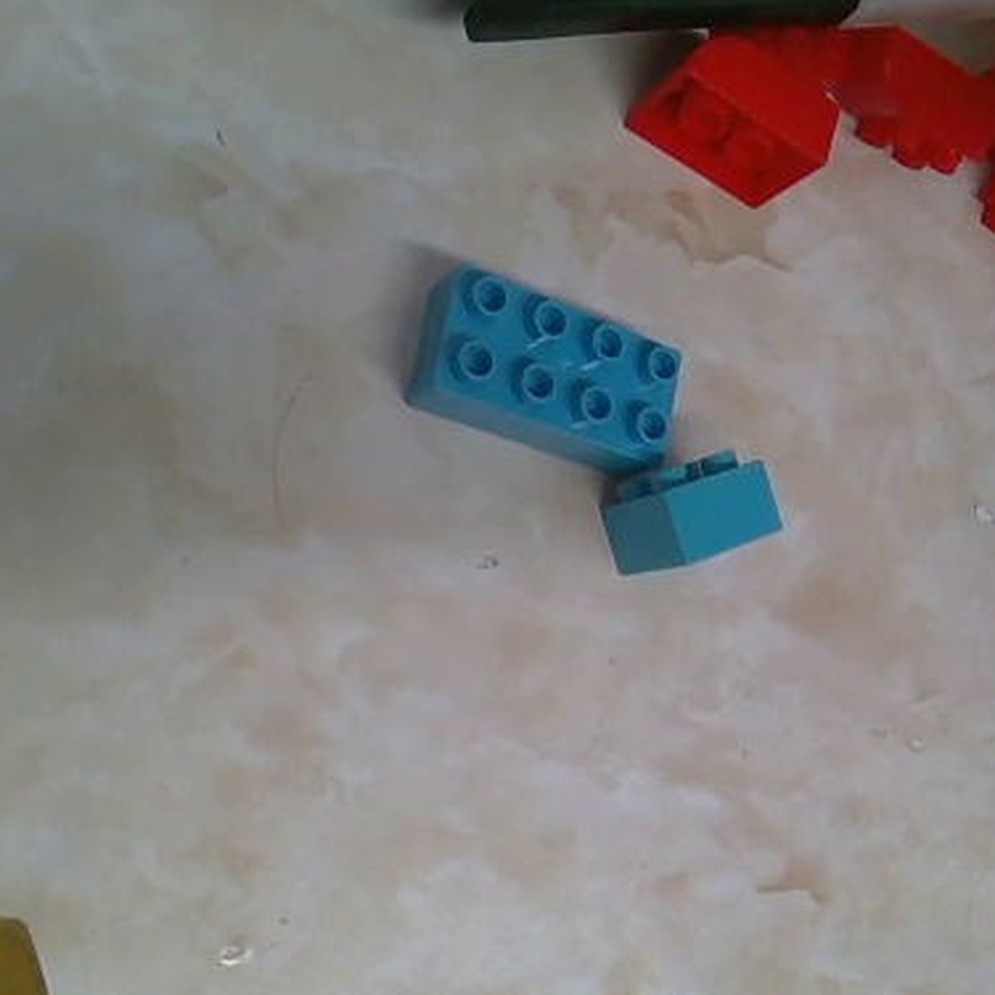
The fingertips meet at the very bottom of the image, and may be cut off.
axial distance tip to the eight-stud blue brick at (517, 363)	17.6 centimetres.
